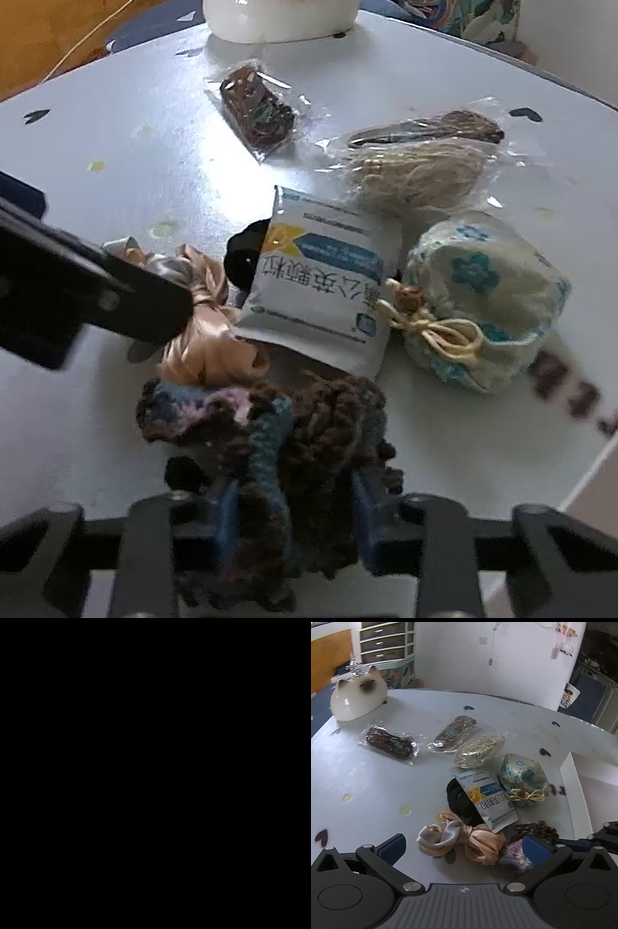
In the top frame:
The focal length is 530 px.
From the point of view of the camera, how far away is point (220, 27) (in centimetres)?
53.6

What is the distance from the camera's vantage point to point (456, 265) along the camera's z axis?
22.1cm

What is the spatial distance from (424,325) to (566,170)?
0.24 meters

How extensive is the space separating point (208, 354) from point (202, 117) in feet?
0.92

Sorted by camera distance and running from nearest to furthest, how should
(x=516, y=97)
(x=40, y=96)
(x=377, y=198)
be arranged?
1. (x=377, y=198)
2. (x=516, y=97)
3. (x=40, y=96)

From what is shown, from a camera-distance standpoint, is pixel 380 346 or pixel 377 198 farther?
pixel 377 198

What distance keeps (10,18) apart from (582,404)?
119.6cm

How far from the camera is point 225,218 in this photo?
318mm

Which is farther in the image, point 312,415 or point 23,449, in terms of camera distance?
point 23,449

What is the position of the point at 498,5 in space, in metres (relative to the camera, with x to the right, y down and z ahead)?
(0.460, -0.749, 1.074)

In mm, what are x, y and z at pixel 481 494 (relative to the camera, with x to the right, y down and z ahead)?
(70, 74, 195)

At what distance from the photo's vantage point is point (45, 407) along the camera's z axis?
226 mm

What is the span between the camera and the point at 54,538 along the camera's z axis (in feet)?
0.24

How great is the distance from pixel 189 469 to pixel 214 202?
0.745 feet

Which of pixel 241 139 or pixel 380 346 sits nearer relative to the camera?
pixel 380 346

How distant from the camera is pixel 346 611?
16.5cm

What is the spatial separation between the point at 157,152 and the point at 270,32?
247 millimetres

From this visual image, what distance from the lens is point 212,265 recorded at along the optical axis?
0.863 ft

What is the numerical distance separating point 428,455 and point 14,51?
1163 mm

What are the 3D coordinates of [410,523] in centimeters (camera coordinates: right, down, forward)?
(1.9, 3.9, 9.1)

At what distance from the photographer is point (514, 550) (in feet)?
0.26

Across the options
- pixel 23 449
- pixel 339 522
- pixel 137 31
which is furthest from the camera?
pixel 137 31

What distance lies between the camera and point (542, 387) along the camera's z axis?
230 mm
